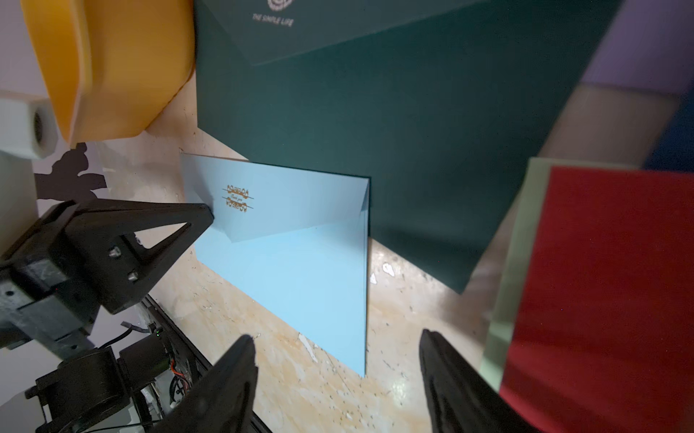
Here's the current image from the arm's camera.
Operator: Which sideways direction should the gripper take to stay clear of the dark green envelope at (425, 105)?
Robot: Left.
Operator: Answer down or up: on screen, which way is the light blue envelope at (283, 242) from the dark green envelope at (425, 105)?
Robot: Down.
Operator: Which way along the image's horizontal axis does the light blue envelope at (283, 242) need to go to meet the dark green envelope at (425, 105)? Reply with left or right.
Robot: Right.
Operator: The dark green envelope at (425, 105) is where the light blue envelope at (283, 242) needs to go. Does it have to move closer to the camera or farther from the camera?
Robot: Closer.
